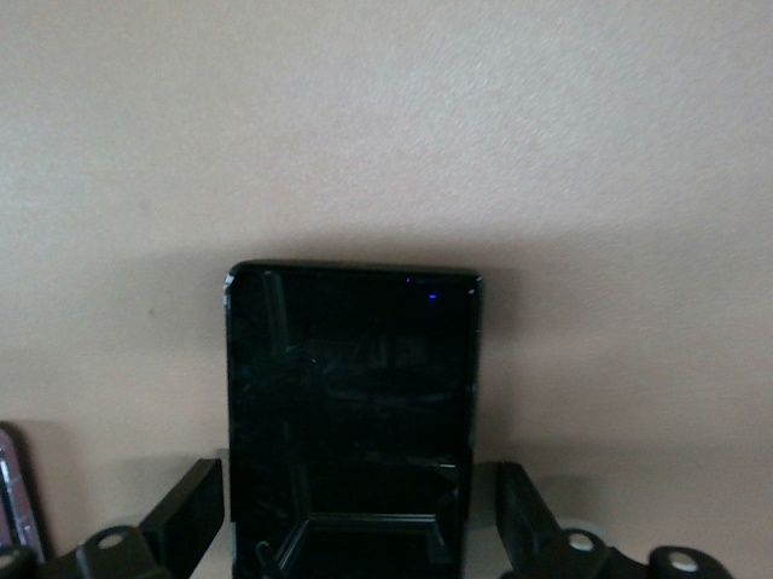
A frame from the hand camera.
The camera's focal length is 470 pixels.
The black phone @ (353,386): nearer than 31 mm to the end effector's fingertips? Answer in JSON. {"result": false}
